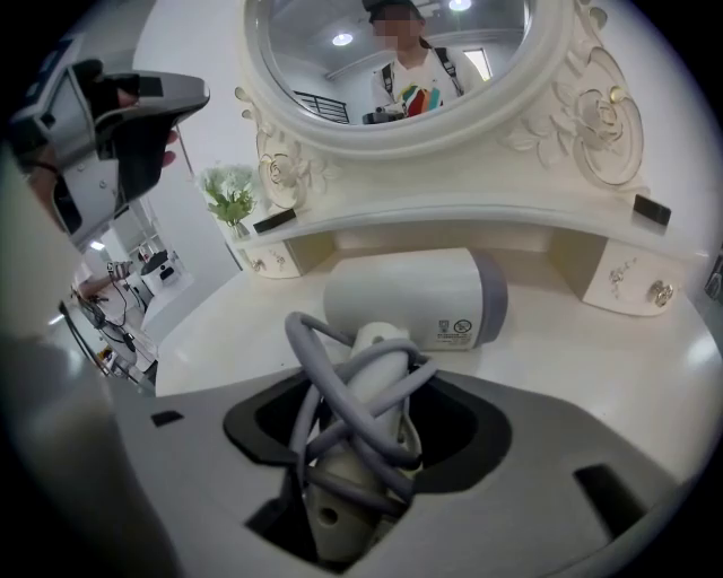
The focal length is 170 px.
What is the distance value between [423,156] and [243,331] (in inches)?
14.04

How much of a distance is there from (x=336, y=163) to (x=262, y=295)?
0.894ft

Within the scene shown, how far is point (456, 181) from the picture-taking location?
0.188 meters

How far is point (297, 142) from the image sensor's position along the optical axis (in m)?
0.247

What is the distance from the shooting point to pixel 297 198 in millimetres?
325

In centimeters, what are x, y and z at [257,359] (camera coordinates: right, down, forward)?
(-12.6, 8.9, 17.6)

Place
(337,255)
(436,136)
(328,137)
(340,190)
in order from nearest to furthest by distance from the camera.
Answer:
(436,136), (328,137), (340,190), (337,255)

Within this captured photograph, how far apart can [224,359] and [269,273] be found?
0.189 m

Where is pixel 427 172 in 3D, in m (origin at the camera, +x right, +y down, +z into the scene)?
(0.089, -0.155, 0.199)

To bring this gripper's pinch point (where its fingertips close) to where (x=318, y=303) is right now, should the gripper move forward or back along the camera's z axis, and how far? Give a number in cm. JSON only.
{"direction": "forward", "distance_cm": 12.7}

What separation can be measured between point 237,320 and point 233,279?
247 mm

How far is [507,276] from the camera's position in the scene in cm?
16.7

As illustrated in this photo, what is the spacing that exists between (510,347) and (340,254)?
30.6 centimetres

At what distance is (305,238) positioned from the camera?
28.8 cm

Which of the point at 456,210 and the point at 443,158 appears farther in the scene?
the point at 443,158

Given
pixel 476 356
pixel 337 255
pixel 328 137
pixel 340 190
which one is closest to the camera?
pixel 476 356

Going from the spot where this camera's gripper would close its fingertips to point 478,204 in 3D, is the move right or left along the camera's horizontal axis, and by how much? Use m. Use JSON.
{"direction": "right", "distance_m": 0.097}

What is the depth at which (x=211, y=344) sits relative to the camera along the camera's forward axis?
0.708 feet

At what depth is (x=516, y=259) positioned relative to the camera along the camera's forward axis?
0.598 ft

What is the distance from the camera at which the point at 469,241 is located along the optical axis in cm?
22.7

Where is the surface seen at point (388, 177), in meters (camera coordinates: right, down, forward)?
(0.039, -0.162, 0.230)

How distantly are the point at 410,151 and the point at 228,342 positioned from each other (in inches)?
14.61

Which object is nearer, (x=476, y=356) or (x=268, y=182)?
(x=476, y=356)

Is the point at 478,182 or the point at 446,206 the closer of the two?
the point at 446,206

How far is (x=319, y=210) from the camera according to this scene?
0.319 meters

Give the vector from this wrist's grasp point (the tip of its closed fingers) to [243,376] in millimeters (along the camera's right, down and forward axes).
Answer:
(-129, 52, 52)

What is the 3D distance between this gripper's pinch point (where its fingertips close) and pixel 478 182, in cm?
25.4
